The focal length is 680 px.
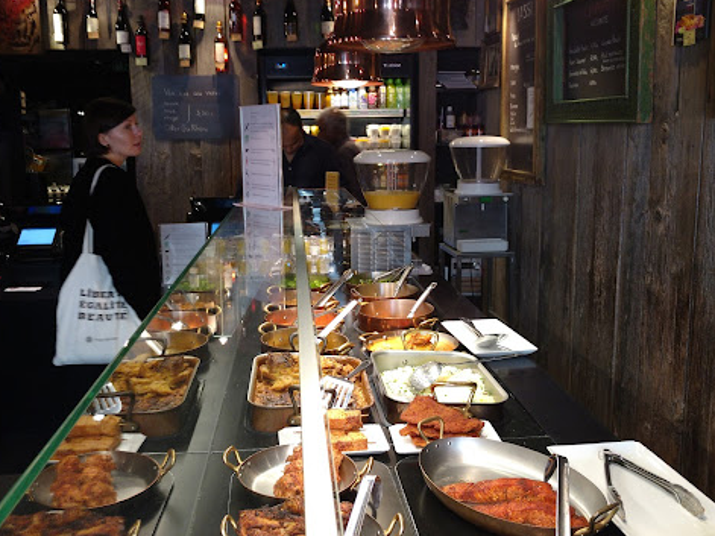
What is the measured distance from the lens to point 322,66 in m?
3.64

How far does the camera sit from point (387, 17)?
2119 millimetres

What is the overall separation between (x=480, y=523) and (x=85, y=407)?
2.63 feet

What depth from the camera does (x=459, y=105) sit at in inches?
283

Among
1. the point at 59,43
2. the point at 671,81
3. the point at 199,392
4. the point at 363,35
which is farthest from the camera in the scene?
the point at 59,43

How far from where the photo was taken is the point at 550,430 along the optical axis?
75.6 inches

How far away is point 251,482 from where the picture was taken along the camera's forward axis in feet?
4.43

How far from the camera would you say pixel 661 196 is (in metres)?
2.89

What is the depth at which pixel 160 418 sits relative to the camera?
129 cm

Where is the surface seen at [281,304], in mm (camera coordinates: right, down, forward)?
(-245, 117, 2197)

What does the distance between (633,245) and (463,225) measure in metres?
1.57

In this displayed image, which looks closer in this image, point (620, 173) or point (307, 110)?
point (620, 173)

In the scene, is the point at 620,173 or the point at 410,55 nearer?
the point at 620,173

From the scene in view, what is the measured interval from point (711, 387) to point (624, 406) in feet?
2.33

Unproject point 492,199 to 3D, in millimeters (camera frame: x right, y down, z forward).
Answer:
(888, -451, 4474)

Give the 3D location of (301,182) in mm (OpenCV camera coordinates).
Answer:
(-512, -775, 6155)

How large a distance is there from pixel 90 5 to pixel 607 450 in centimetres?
654

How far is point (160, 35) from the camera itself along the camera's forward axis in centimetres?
657

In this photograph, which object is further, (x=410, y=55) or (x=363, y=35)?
(x=410, y=55)

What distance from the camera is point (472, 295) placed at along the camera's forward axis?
19.8 ft

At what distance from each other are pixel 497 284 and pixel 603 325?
5.75 feet

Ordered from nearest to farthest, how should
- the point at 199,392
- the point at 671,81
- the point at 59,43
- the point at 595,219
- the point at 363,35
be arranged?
1. the point at 199,392
2. the point at 363,35
3. the point at 671,81
4. the point at 595,219
5. the point at 59,43

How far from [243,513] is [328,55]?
289 centimetres
